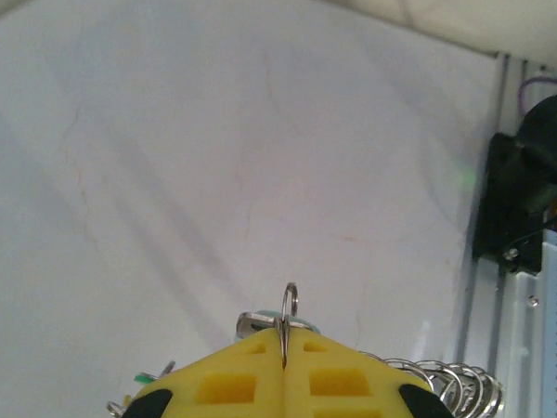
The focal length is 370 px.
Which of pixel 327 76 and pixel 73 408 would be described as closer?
pixel 73 408

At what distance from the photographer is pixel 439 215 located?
416 millimetres

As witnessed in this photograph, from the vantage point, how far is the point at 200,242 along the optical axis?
0.37 meters

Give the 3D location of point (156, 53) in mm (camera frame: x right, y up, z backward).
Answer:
(-176, 224, -526)

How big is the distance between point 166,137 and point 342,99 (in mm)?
241

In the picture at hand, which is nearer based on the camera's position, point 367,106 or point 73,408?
point 73,408

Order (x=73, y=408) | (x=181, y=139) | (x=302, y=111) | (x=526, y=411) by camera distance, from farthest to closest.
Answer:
(x=302, y=111)
(x=181, y=139)
(x=526, y=411)
(x=73, y=408)

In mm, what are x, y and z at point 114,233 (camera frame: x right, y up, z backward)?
(-166, -25, -368)

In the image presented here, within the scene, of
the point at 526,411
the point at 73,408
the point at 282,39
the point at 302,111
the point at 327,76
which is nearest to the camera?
the point at 73,408

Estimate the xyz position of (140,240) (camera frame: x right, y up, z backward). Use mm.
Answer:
(-139, -31, -367)

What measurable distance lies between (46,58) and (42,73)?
0.104 ft

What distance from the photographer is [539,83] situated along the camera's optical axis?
0.57 meters

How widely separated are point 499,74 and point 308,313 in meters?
0.50

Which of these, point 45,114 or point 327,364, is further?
point 45,114

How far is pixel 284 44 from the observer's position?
56.5 centimetres

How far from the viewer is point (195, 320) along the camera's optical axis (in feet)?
1.08

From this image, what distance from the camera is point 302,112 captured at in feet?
1.59

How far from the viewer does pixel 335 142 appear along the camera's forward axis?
462 mm

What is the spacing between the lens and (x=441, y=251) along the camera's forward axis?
0.39 meters

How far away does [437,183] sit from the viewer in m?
0.44

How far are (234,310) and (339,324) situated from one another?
9.8 centimetres

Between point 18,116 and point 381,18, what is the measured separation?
58.5 centimetres

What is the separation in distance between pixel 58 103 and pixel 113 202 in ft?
0.58
